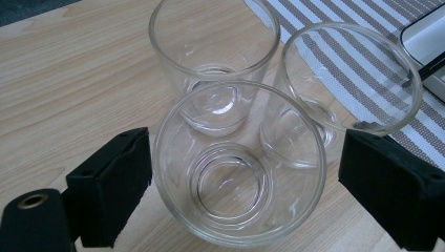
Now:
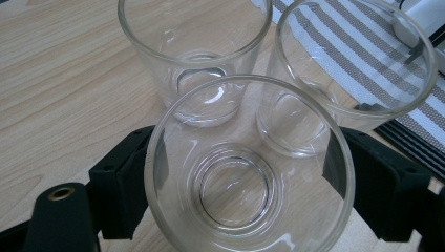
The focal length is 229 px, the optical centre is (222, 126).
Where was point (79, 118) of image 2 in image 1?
[101, 118]
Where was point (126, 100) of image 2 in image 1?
[144, 105]
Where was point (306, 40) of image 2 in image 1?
[312, 60]
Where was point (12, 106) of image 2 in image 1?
[42, 104]
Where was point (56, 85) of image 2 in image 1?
[82, 88]
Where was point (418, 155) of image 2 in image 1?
hidden
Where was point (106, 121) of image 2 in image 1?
[125, 122]
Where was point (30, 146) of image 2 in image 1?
[56, 140]
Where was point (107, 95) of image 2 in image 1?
[127, 99]
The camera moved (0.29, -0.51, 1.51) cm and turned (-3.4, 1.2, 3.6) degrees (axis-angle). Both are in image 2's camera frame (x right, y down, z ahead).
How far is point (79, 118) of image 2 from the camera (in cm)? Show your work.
In image 1: (101, 118)
Lens distortion: small
Corrected for the turn = (101, 118) rotated by (3.4, -1.2, -3.6) degrees = (94, 112)
Parallax in x = 94 − 79 = 15 px
Pixels from centre = 94 − 222 = -128 px
Depth = (focal length × move right − pixels from centre × move ahead) / parallax = (229 × 0.29 − (-128) × 1.51) / 15 = (66.41 − (-193.28)) / 15 = 259.69 / 15 = 17.3 cm
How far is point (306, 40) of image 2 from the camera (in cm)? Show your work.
In image 1: (312, 60)
Lens distortion: small
Corrected for the turn = (312, 60) rotated by (3.4, -1.2, -3.6) degrees = (303, 40)
Parallax in x = 303 − 306 = -3 px, too small to triangulate
Depth by eye ≈ 21.2 cm
